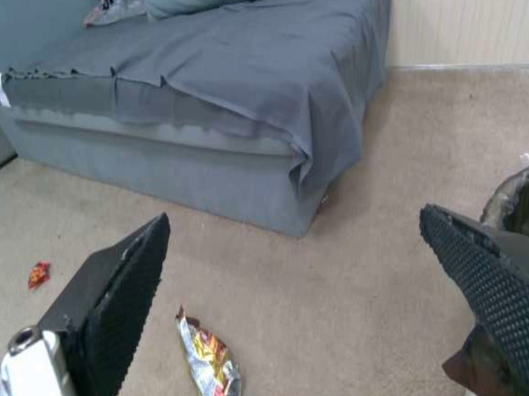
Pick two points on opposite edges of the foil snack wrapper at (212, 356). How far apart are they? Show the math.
Physical span ≈ 7.8 cm
Endpoints: (189, 365), (230, 351)
Apparent span = √((230 − 189)² + (365 − 351)²) = 43 px
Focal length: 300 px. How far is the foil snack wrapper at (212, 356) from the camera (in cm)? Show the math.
Depth = focal length × physical span / apparent span = 300 × 7.8 / 43 = 54.4 cm
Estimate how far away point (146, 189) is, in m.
0.906
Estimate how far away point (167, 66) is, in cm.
65.9
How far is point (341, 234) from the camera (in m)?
0.703
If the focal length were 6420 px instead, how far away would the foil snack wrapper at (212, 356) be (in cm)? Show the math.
Depth = focal length × physical span / apparent span = 6420 × 7.8 / 43 = 1164.6 cm
